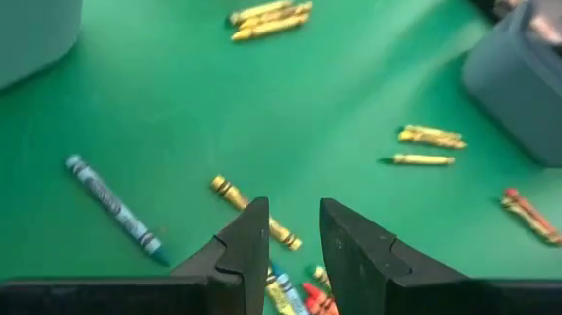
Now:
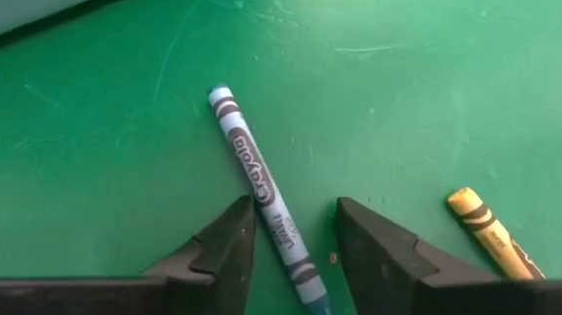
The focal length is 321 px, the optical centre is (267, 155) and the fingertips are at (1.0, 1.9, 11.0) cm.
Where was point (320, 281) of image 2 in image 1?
[157, 240]
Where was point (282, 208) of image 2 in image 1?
[128, 211]
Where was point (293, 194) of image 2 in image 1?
[131, 201]
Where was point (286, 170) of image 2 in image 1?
[123, 191]
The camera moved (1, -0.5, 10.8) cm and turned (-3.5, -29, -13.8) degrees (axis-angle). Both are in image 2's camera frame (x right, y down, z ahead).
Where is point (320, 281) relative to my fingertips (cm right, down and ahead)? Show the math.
In image 1: (157, 240)
Lens distortion: small
Without the rotation = (157, 240) rotated by (3.5, 29, 13.8) degrees = (309, 208)
Shift in y = 208 - 281 = -73 px
Pixels from centre = 208 - 155 = 53 px
Depth = (focal length * move down - pixels from centre * move ahead) / shift = (321 * (-0.5) - 53 * 10.8) / (-73) = (-160.5 - 572.4) / (-73) = -732.9 / (-73) = 10.0 cm
Right of the camera = (x - centre x) * depth / focal length = (320 - 267) * 10.0 / 321 = 1.7 cm
Down from the camera = (y - centre y) * depth / focal length = (281 - 155) * 10.0 / 321 = 3.9 cm
From the fingertips = (right, down, depth) - fingertips = (1.7, 3.9, 10.0) - (1.0, 1.9, 11.0) = (0.7, 2.0, -1.0) cm
Is that point where the fingertips would close? maybe
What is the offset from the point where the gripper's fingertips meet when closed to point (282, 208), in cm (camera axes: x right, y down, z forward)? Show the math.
In image 1: (128, 211)
Lens distortion: small
Without the rotation = (128, 211) rotated by (3.5, 29, 13.8) degrees = (291, 174)
Shift in y = 174 - 208 = -34 px
Pixels from centre = 174 - 155 = 19 px
Depth = (focal length * move down - pixels from centre * move ahead) / shift = (321 * (-0.5) - 19 * 10.8) / (-34) = (-160.5 - 205.2) / (-34) = -365.7 / (-34) = 10.8 cm
Right of the camera = (x - centre x) * depth / focal length = (282 - 267) * 10.8 / 321 = 0.5 cm
Down from the camera = (y - centre y) * depth / focal length = (208 - 155) * 10.8 / 321 = 1.8 cm
From the fingertips = (right, down, depth) - fingertips = (0.5, 1.8, 10.8) - (1.0, 1.9, 11.0) = (-0.5, -0.1, -0.2) cm
Is that point where the fingertips would close? yes
